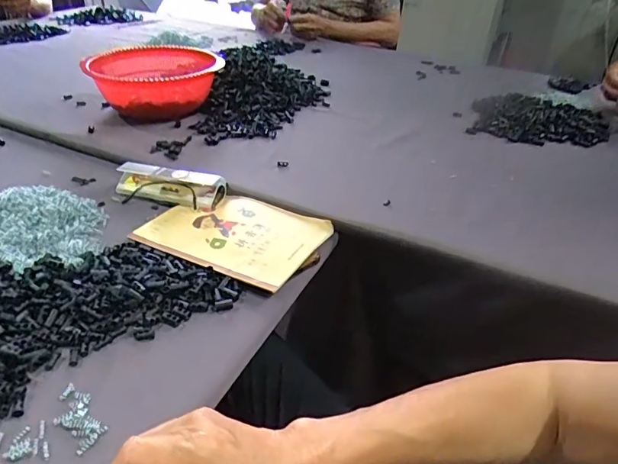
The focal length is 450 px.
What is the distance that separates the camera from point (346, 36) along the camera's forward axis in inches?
62.48

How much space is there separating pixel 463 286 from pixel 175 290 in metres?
0.329

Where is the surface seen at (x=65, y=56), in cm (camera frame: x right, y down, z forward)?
(-65.9, -47.3, 122.7)

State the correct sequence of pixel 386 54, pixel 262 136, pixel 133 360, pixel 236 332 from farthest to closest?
pixel 386 54, pixel 262 136, pixel 236 332, pixel 133 360

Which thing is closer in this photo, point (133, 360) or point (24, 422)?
point (24, 422)

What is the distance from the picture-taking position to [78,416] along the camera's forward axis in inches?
14.28

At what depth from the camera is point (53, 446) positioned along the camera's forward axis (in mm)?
344

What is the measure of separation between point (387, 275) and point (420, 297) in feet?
0.171

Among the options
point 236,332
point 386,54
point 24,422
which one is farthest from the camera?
point 386,54

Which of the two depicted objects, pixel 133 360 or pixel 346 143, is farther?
pixel 346 143

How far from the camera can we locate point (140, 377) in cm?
39.5

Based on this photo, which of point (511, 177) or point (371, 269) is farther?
point (511, 177)

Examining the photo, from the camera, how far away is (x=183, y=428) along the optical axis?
26.8cm

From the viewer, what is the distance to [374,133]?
89.0 cm

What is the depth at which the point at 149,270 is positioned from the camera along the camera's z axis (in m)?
0.495

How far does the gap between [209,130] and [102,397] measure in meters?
0.544

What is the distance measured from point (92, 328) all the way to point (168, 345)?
0.077 m

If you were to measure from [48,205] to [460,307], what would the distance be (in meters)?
0.543

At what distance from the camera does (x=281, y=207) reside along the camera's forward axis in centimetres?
61.7

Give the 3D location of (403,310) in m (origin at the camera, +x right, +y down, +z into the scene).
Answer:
(0.130, 0.107, 0.622)

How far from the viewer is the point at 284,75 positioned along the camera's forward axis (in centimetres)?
98.3

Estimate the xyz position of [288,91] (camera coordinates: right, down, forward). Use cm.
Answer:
(-4.3, -28.8, 93.3)

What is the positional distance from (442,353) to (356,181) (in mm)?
282
